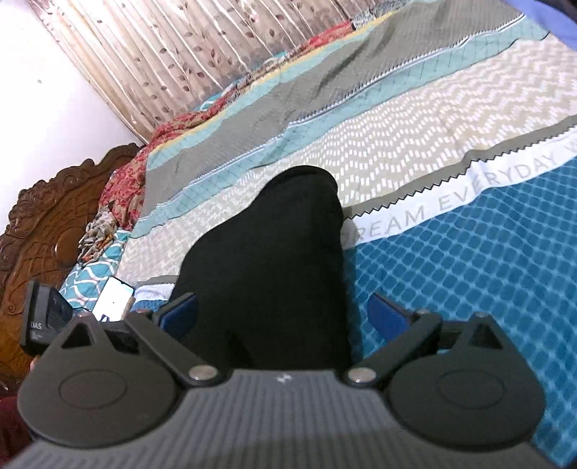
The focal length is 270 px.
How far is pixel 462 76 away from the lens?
1.085 ft

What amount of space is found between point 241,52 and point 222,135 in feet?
2.39

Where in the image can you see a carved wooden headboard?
(43, 224)

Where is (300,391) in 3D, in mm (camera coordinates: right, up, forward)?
(3, -34, 51)

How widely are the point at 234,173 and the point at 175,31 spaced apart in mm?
1134

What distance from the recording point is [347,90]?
49.5 cm

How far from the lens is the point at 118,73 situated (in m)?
1.23

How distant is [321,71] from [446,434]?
705 mm

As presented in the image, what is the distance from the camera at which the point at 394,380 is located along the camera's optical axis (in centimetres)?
5.2

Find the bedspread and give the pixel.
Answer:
(468, 252)

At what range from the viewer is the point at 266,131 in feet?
2.09

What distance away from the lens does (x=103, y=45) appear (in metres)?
1.06

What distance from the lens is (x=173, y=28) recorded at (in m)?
1.04

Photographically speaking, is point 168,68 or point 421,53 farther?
point 168,68

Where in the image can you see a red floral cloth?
(126, 180)

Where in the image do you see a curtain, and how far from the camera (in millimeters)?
(180,54), 1159 millimeters

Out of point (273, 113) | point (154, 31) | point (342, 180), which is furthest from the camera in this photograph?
point (154, 31)

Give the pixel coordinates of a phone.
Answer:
(113,299)

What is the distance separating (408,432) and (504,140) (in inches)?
12.51

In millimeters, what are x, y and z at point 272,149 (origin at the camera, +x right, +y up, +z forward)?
(-32, 193, 591)

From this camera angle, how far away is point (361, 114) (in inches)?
18.12
